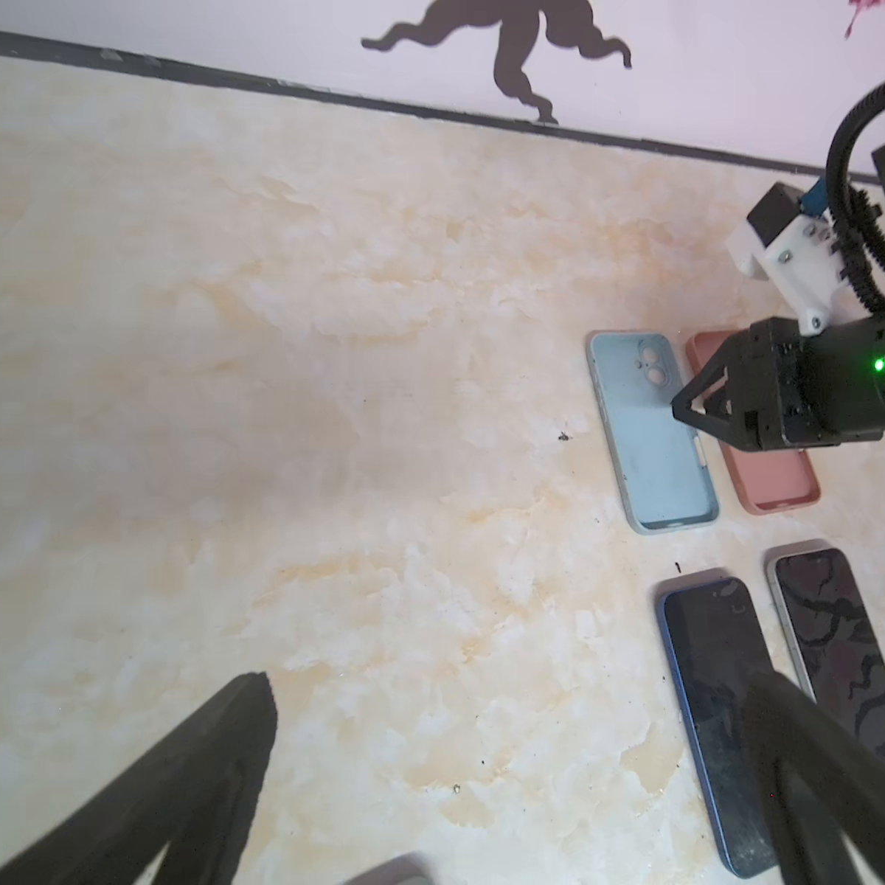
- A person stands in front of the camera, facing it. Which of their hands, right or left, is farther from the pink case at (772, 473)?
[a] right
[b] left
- [a]
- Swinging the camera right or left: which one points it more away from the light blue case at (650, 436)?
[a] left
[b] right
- [a]
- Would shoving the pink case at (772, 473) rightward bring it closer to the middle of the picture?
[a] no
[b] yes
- [a]
